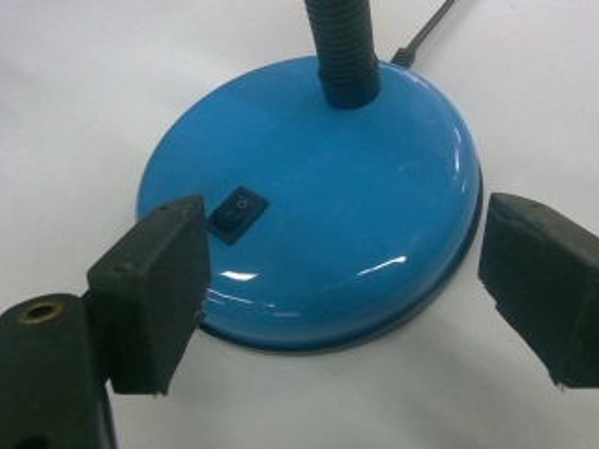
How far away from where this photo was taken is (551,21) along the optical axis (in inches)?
8.21

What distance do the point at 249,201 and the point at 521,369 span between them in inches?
4.19

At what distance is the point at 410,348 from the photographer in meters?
0.135

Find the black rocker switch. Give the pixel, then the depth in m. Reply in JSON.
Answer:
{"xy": [236, 214], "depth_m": 0.148}

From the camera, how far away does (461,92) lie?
0.636 feet

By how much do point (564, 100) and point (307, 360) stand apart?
0.160 meters

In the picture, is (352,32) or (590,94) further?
(590,94)

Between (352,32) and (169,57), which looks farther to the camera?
(169,57)

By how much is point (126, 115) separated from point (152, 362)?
20.2cm

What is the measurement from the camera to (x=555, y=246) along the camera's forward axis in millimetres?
75

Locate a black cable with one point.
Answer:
(425, 32)

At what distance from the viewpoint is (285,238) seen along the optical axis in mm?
140

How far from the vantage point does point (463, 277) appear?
0.144 metres

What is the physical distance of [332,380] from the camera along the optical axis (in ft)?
0.443

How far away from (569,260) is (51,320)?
88 mm

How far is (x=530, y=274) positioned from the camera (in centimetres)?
8.1

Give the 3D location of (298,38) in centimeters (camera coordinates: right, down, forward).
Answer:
(0.0, -11.2, 24.4)

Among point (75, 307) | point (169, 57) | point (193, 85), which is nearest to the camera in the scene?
point (75, 307)

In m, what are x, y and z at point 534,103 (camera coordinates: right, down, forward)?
(0.108, -0.055, 0.181)
